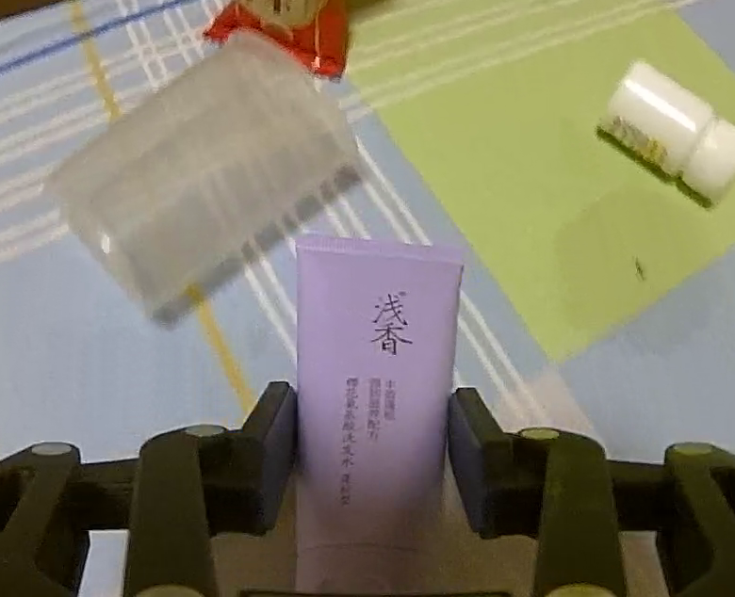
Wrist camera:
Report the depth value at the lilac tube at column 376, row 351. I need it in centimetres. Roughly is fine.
About 13 centimetres
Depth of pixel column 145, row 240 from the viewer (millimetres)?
About 169 millimetres
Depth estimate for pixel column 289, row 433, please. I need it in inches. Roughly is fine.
About 5 inches
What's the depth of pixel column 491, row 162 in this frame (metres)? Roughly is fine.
About 0.22 metres
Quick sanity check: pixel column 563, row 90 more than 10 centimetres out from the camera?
Yes
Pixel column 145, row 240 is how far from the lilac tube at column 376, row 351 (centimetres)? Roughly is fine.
About 7 centimetres
